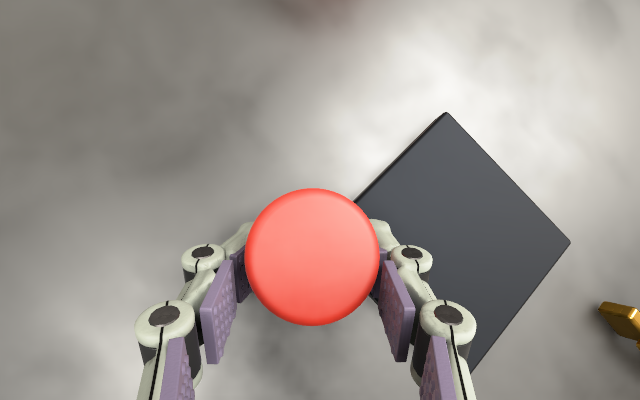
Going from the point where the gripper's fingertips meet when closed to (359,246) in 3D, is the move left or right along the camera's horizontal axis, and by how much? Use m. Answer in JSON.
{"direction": "right", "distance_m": 0.018}

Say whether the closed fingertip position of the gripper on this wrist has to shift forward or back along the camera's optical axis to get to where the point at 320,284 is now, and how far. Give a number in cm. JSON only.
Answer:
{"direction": "back", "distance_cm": 2.7}

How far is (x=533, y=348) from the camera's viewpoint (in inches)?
6.93

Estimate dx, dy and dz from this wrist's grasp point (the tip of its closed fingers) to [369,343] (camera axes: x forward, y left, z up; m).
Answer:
(0.025, -0.029, -0.046)

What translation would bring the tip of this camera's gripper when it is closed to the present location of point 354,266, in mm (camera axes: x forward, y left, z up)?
(-24, -16, 2)

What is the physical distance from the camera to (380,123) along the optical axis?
0.594ft

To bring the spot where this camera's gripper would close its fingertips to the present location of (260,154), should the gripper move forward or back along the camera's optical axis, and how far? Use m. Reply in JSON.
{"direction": "forward", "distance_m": 0.030}

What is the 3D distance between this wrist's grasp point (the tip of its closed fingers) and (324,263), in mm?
27

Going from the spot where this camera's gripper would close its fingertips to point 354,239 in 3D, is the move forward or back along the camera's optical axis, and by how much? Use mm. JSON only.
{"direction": "back", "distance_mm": 23}

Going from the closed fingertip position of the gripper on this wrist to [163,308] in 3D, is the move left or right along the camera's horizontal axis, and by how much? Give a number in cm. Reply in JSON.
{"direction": "left", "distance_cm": 3.9}

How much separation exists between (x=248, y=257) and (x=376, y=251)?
0.044 meters

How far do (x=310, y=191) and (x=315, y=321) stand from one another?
0.044 meters

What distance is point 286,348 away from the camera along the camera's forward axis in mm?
156

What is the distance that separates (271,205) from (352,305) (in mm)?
44

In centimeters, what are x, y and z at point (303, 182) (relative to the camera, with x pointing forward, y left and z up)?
(16.9, 0.9, 0.9)

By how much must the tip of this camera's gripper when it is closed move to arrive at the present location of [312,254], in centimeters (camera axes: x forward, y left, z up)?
(-2.6, -0.1, 0.6)

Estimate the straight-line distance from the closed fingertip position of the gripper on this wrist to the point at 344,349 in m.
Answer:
0.056

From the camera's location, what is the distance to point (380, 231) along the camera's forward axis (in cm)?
13.7

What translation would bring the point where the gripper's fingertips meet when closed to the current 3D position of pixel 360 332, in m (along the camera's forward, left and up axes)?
(0.025, -0.024, -0.041)

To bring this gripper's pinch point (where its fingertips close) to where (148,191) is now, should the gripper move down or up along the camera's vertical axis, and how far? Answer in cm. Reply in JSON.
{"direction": "up", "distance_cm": 2.9}
